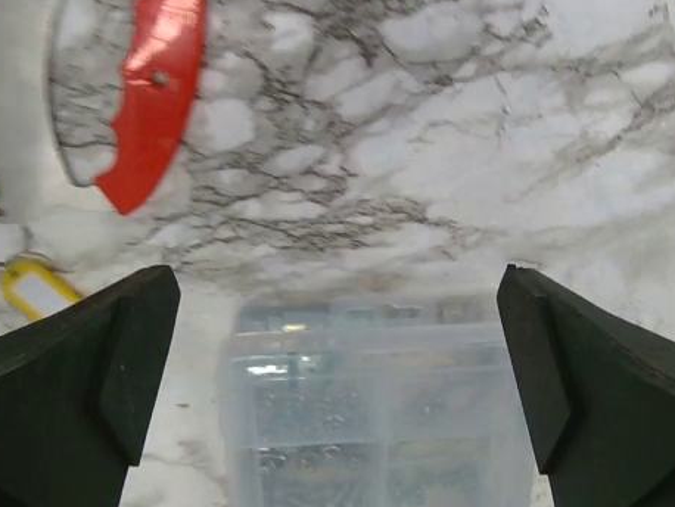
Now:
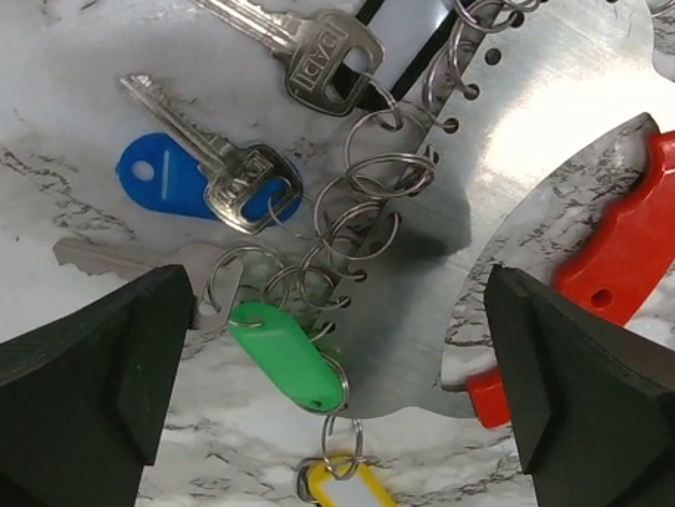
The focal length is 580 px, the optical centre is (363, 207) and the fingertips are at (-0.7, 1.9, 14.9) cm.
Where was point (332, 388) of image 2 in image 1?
out of view
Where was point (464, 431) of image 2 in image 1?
[121, 228]
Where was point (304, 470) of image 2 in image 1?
out of view
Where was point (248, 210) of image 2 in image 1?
out of view
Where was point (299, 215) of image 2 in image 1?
out of view
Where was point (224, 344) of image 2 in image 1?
out of view
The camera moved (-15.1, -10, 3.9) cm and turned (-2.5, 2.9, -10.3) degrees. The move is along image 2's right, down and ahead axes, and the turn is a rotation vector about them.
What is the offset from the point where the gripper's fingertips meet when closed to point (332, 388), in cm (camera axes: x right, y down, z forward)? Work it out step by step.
Same point in image 1: out of view, so can't triangulate
Depth ≈ 17.6 cm
Right of the camera = (x − centre x) × depth ÷ focal length = (332 − 363) × 17.6 ÷ 580 = -0.9 cm
Down from the camera = (y − centre y) × depth ÷ focal length = (388 − 207) × 17.6 ÷ 580 = 5.5 cm
From the fingertips = (right, down, depth) − fingertips = (-0.9, 5.5, 17.6) − (-0.7, 1.9, 14.9) = (-0.2, 3.6, 2.7) cm
Between the fingers? no
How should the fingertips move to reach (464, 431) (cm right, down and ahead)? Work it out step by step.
Same point in image 1: (121, 228)
Lens distortion: small
Without the rotation = (121, 228) rotated by (2.5, -2.9, 10.3) degrees = (88, 156)
Disparity in x = 88 − 464 = -376 px
Pixels from centre = 88 − 363 = -275 px
Depth = (focal length × move right − pixels from centre × move ahead) ÷ disparity = (580 × (-15.1) − (-275) × 3.9) ÷ (-376) = (-8758 − (-1072.5)) ÷ (-376) = -7685.5 ÷ (-376) = 20.4 cm
Right of the camera = (x − centre x) × depth ÷ focal length = (464 − 363) × 20.4 ÷ 580 = 3.6 cm
Down from the camera = (y − centre y) × depth ÷ focal length = (431 − 207) × 20.4 ÷ 580 = 7.9 cm
From the fingertips = (right, down, depth) − fingertips = (3.6, 7.9, 20.4) − (-0.7, 1.9, 14.9) = (4.3, 6.0, 5.5) cm
Between the fingers? no
